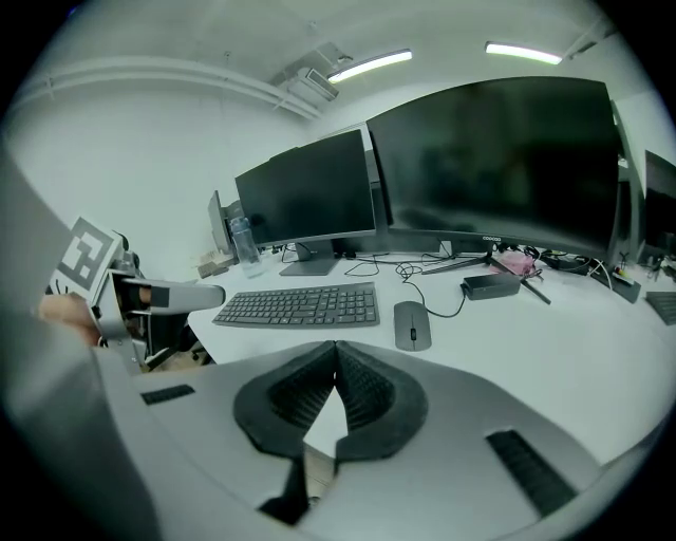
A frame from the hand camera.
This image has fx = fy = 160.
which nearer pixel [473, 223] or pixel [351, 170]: Pixel [473, 223].
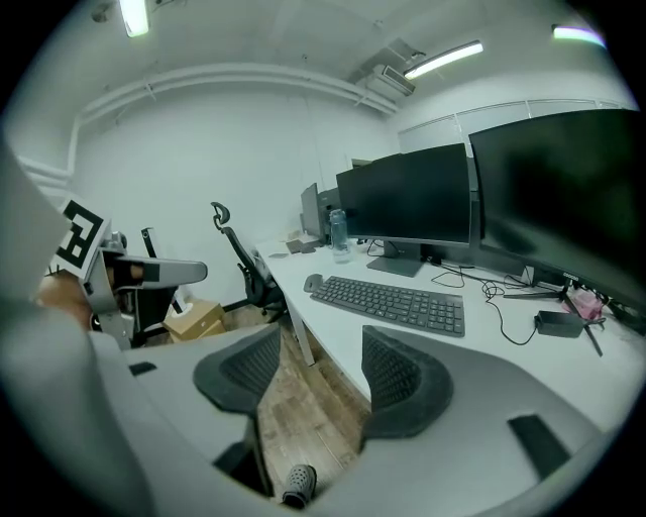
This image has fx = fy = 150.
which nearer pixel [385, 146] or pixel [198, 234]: Pixel [198, 234].
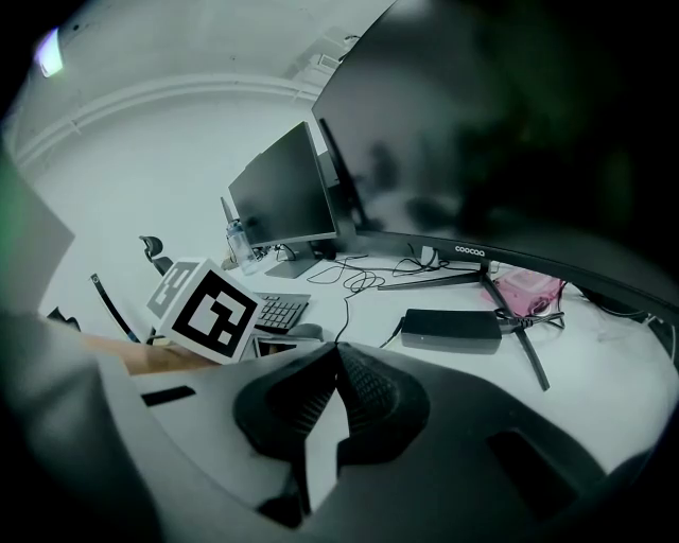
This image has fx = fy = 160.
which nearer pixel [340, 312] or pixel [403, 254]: Pixel [340, 312].
